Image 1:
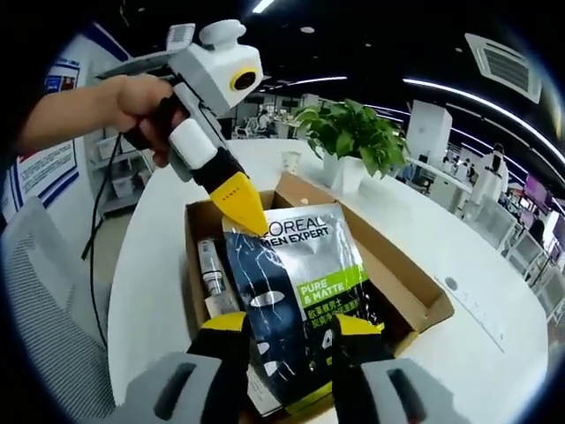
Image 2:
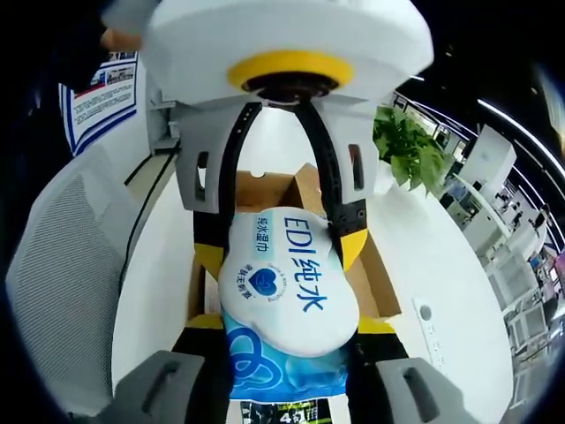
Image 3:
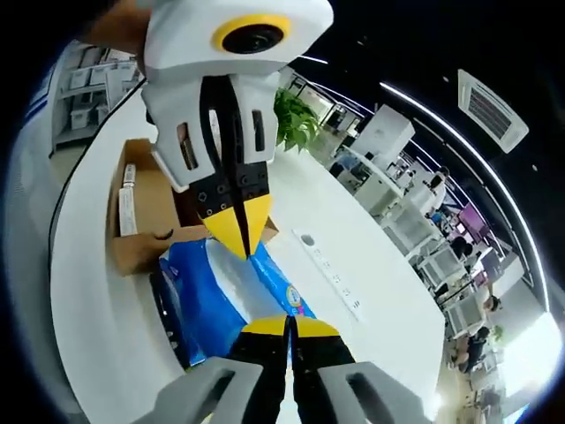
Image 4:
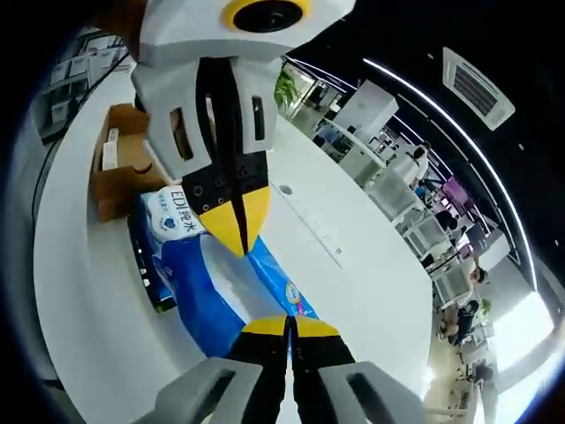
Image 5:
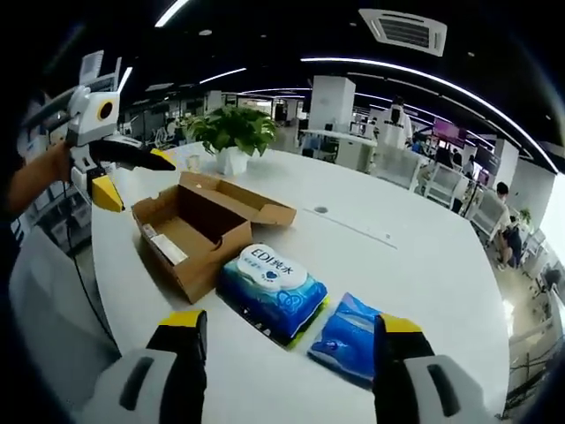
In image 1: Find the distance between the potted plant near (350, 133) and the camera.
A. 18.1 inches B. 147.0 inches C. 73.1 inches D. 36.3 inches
A

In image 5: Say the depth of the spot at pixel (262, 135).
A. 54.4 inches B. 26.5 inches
B

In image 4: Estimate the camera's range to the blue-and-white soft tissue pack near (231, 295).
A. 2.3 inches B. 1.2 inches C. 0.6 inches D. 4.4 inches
D

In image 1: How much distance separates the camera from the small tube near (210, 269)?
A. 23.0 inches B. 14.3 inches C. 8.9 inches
C

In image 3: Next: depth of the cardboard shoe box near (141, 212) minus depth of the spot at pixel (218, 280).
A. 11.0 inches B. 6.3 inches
B

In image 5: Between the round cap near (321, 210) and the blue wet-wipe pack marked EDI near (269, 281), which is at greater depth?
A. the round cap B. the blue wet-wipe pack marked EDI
A

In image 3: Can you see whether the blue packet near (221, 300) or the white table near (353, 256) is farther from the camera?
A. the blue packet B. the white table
B

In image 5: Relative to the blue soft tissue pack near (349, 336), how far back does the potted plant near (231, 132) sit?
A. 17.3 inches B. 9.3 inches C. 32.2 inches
A

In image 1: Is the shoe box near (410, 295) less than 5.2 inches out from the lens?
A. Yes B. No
B

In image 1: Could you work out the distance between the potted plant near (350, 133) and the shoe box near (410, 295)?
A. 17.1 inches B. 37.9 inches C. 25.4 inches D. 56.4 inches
A

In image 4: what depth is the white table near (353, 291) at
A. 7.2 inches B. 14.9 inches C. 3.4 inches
B

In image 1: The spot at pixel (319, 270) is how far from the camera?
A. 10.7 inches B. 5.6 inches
B

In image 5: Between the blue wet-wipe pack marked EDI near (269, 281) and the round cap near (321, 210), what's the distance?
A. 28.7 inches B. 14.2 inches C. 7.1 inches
B

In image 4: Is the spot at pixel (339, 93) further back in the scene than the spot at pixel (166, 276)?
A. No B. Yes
B

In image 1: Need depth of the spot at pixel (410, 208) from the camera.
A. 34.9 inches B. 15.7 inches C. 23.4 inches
C

